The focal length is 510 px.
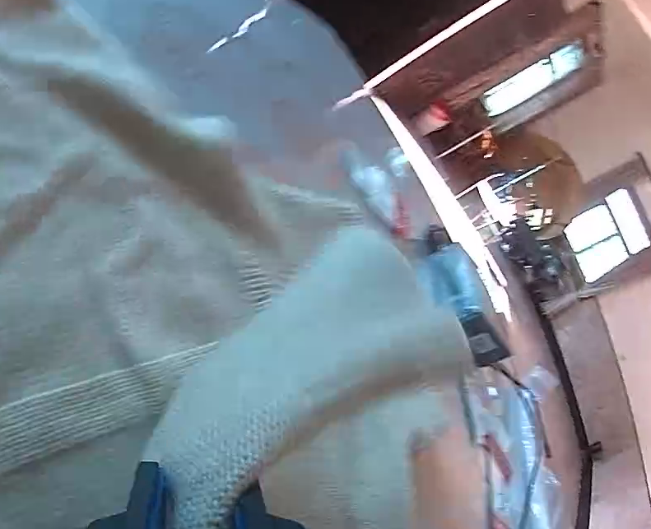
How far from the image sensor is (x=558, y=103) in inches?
260.30

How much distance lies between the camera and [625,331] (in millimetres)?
6235

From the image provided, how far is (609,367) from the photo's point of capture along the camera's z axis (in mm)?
6408

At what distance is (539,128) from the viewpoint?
22.273 ft

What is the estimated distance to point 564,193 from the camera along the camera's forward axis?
6.597 m

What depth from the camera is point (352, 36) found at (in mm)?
3052

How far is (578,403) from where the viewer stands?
661.3cm

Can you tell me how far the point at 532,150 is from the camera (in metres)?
6.725
